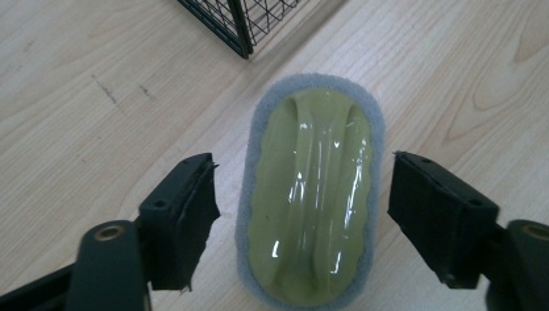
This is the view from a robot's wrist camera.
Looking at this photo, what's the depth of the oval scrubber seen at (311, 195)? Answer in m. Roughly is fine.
0.14

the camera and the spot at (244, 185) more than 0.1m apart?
Yes

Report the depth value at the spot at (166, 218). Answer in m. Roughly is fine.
0.07

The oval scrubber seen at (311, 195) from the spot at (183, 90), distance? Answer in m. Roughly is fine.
0.12

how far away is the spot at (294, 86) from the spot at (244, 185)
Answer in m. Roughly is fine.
0.07

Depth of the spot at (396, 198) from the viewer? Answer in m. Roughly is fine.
0.10

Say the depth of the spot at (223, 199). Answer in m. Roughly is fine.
0.18

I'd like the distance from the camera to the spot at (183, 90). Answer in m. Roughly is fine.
0.20

